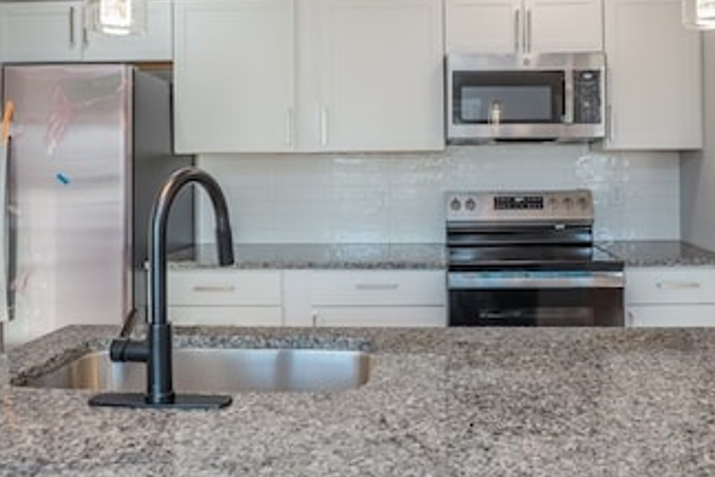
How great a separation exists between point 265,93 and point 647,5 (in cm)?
183

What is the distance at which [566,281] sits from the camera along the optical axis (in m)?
2.92

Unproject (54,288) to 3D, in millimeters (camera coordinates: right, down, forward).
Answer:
(-1190, 182, 2994)

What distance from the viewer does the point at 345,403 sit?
1199mm

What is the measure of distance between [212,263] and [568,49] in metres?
1.88

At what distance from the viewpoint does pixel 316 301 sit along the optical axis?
10.3 ft

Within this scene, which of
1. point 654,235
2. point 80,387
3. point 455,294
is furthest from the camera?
point 654,235

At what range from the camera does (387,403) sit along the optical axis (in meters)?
1.19

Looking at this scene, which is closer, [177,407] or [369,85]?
[177,407]

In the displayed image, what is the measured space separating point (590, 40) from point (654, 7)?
33 cm

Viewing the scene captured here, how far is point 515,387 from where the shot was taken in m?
1.25

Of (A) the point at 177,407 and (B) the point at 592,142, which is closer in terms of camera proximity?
(A) the point at 177,407

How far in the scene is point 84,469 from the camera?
0.98m

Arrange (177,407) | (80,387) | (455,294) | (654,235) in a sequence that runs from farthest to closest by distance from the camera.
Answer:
(654,235) > (455,294) > (80,387) > (177,407)

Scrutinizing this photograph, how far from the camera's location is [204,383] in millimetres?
1657

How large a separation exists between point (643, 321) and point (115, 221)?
220 centimetres

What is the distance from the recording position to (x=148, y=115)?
3150 mm

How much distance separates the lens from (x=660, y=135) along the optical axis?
3.20 m

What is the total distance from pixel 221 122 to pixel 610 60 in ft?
6.06

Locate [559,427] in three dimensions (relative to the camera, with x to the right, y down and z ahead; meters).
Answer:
(0.30, 0.27, 1.06)

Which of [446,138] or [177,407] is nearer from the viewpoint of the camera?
[177,407]

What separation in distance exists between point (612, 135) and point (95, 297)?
7.67 feet

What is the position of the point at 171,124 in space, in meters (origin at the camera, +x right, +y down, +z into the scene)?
(-0.87, -0.55, 3.44)
